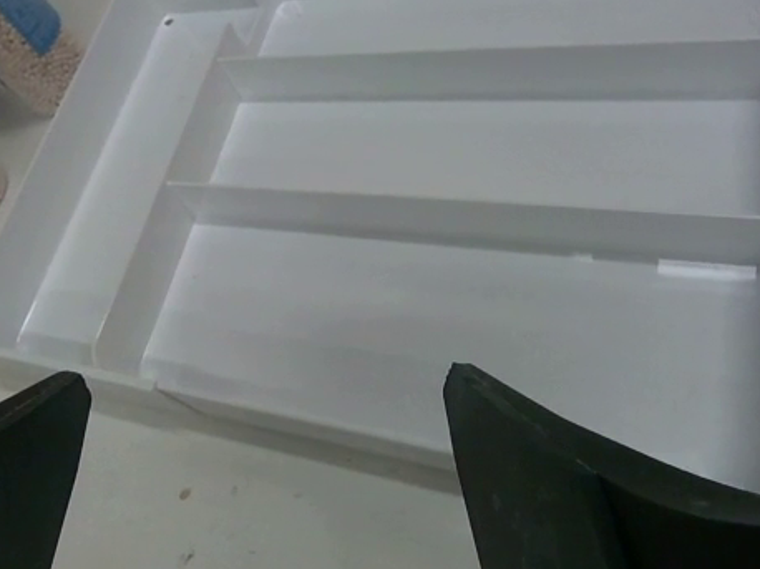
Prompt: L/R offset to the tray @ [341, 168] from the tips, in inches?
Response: 1.3 inches to the right

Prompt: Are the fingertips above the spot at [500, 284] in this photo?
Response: no

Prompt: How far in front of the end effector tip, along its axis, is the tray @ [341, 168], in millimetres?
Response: about 183 millimetres

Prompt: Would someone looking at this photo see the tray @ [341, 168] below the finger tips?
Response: no

